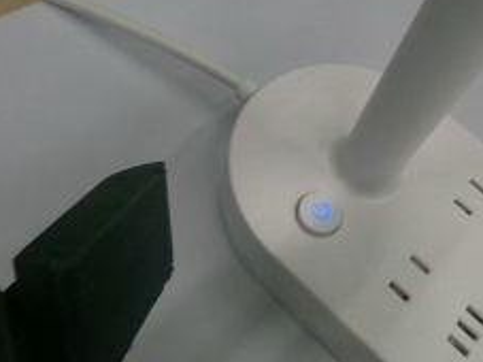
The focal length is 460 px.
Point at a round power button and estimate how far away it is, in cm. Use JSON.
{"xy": [320, 211], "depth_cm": 15.6}
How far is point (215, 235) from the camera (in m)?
0.18
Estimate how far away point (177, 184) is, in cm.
18.4
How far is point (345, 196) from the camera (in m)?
0.16
